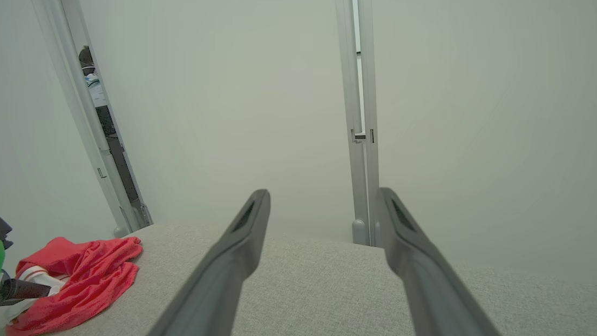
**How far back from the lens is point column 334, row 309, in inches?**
roughly 12 in

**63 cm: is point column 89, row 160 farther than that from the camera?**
yes

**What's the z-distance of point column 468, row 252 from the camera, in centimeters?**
roughly 64 cm

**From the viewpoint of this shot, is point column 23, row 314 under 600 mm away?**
yes

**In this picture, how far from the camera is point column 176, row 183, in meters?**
roughly 1.09 m

